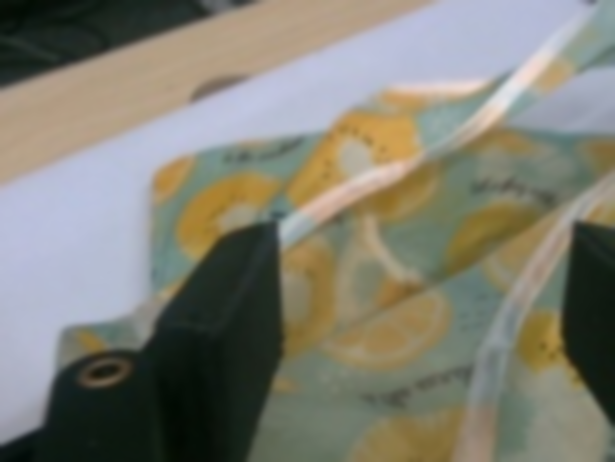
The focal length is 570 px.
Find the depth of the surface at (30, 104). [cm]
34.1 cm.
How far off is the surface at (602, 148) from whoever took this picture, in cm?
It's roughly 22.3 cm from the lens.
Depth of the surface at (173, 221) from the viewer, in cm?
Looks like 22.7 cm.
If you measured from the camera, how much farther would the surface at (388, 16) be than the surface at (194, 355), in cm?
Roughly 33.7 cm.
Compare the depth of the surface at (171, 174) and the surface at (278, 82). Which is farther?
The surface at (278, 82) is the farther one.
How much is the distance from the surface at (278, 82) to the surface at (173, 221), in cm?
12.7 cm
